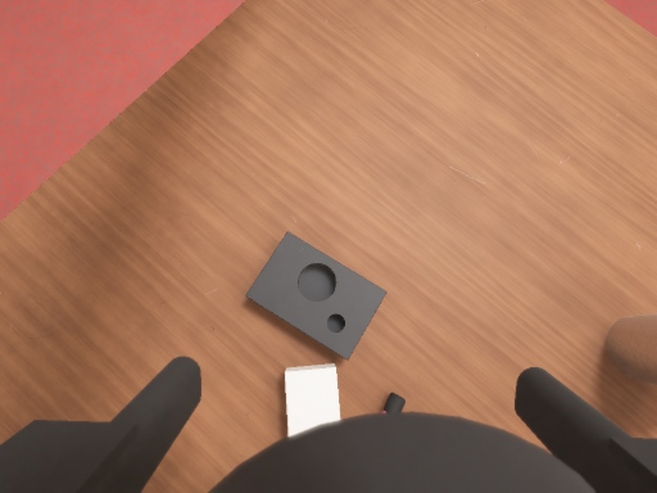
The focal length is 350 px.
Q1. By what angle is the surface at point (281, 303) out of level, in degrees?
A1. 0°

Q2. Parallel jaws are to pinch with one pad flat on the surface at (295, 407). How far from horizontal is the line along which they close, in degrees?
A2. 90°

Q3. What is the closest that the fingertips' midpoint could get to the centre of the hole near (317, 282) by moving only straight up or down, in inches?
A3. 1.7 in

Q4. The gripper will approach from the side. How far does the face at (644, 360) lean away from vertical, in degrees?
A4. 3°

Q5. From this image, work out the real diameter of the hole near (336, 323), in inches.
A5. 0.5 in

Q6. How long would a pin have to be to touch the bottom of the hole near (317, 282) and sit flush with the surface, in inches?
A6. 0.4 in

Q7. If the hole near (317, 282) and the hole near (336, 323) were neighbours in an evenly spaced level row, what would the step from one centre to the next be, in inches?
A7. 1.2 in

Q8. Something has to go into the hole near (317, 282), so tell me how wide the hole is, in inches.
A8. 1.0 in

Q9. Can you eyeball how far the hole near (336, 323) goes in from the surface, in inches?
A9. 0.4 in

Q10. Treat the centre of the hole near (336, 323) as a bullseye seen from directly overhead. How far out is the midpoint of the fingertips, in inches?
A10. 0.6 in

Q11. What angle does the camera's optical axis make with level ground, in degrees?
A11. 79°

